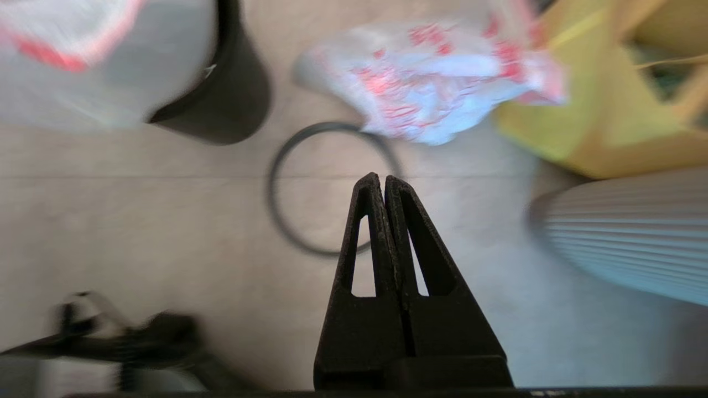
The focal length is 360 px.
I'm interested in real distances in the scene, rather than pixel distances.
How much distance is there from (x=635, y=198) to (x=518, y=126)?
23.6 centimetres

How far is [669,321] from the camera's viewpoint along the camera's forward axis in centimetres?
62.9

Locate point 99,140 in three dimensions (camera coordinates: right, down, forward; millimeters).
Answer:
(-498, -116, 676)

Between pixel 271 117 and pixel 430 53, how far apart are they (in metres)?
0.32

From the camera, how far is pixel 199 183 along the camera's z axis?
0.67 meters

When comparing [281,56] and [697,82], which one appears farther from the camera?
[281,56]

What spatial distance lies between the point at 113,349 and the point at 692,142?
69.2 centimetres

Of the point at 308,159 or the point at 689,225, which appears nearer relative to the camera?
the point at 689,225

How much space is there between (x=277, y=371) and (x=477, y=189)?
19.64 inches

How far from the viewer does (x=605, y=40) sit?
0.40 m

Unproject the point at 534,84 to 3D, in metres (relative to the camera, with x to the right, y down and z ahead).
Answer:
(0.189, -0.122, 0.373)

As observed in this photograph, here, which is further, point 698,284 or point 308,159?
point 308,159

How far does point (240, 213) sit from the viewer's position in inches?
26.17

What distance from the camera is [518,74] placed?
38.9cm

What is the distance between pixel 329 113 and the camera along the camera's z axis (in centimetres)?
66.3

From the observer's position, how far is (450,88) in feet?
1.63

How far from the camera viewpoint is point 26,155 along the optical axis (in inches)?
26.70

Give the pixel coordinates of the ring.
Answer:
[326, 188]
